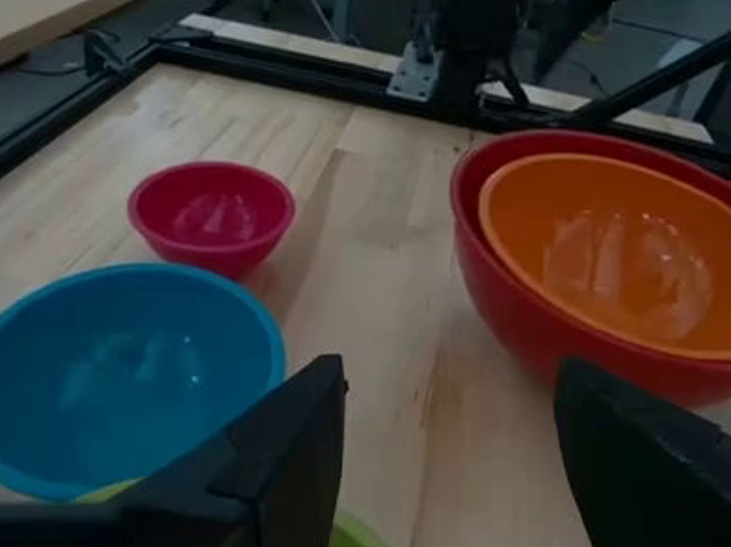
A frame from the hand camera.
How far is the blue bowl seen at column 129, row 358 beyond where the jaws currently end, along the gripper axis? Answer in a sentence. The blue bowl seen at column 129, row 358 lies ahead of the gripper tips, along the gripper axis, by 0.228 meters.
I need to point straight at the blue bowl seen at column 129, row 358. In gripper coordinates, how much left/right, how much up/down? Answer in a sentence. The gripper should go 0.179 meters to the left and 0.111 meters down.
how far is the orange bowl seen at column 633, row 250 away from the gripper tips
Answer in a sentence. The gap between the jaw tips and the orange bowl seen at column 633, row 250 is about 0.402 meters.
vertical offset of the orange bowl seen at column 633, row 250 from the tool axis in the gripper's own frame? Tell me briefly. It's 0.081 meters down.
